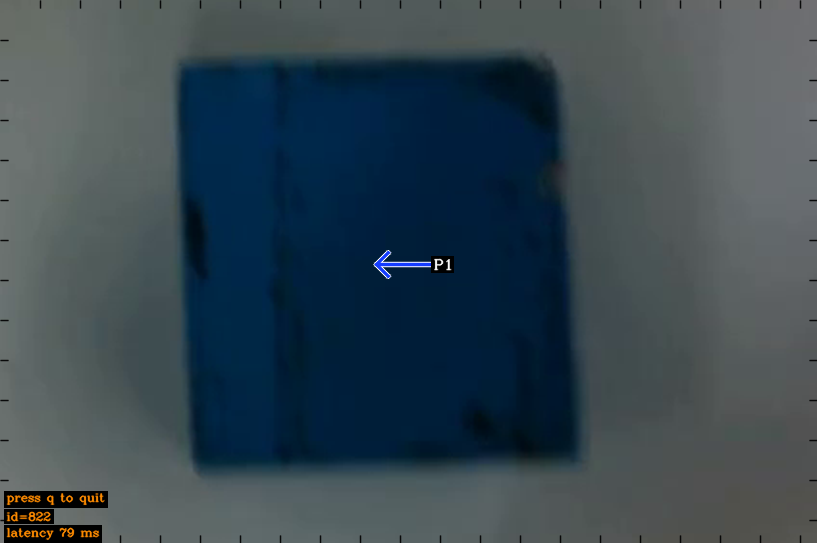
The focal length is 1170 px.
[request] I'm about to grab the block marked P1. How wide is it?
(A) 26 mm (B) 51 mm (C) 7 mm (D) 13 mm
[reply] B
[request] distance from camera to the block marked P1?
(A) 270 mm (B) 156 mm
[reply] B
